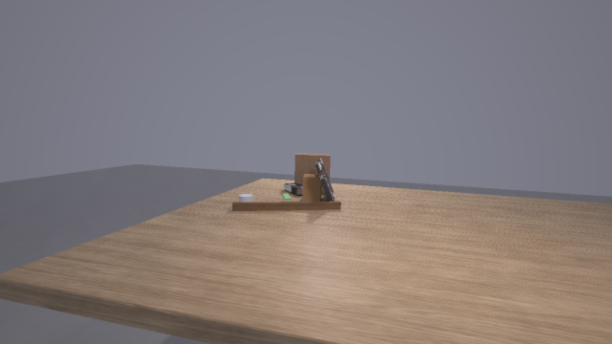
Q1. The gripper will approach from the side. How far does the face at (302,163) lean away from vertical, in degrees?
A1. 0

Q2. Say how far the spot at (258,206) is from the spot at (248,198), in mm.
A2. 64

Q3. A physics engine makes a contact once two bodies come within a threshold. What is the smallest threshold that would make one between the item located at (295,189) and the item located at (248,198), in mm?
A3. 164

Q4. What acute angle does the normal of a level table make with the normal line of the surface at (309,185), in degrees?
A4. 90

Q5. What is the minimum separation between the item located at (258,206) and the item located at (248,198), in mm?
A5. 40

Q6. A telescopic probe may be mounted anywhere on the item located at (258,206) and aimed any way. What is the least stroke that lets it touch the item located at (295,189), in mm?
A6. 157

